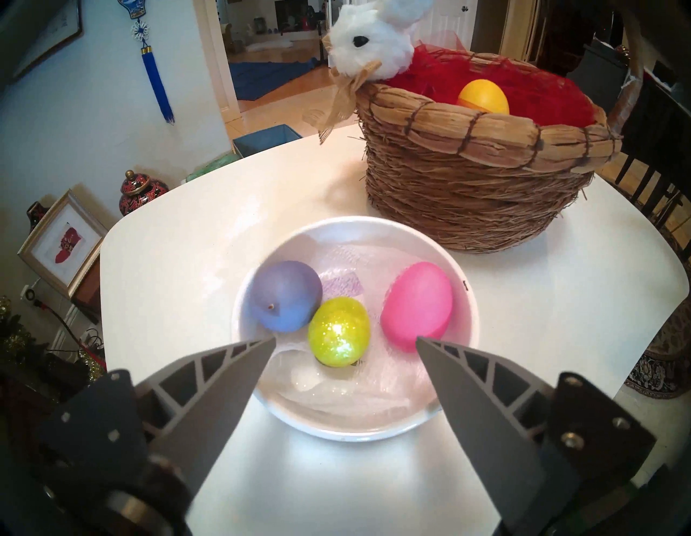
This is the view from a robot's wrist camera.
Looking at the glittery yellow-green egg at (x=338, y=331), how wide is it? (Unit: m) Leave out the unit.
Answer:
0.034
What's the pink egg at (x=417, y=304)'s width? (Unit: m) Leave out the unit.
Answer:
0.039
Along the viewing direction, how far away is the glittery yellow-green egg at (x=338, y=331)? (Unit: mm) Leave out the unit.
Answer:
136
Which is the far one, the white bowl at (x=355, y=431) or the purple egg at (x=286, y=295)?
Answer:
purple egg
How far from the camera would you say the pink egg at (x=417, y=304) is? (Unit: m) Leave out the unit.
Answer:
0.144
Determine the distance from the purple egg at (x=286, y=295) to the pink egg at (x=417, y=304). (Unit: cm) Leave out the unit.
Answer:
7.2
